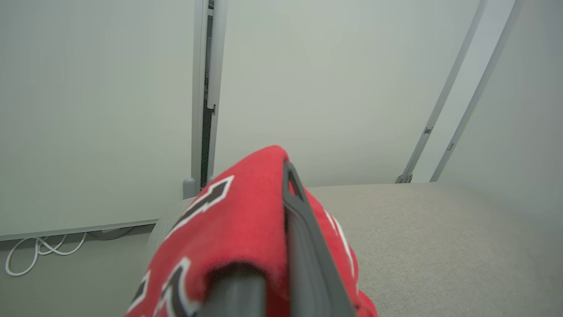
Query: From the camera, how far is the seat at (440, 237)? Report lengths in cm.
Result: ~46.4 cm
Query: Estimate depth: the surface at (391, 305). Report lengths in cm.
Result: ~30.6 cm
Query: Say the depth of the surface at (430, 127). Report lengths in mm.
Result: ~1076 mm
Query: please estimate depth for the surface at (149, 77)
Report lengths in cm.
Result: ~55.2 cm
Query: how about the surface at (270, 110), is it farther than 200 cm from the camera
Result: no
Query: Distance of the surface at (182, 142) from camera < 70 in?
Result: yes
